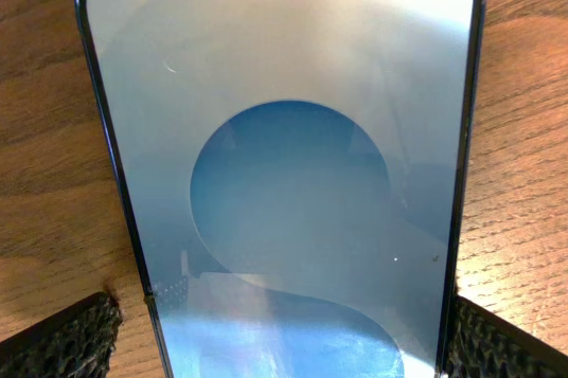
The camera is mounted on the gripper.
> If I want the fingers aimed exactly at the phone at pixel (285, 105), how do I shift them without going forward? No need to be exact. Spell it out.
Right by zero inches, then up by two inches
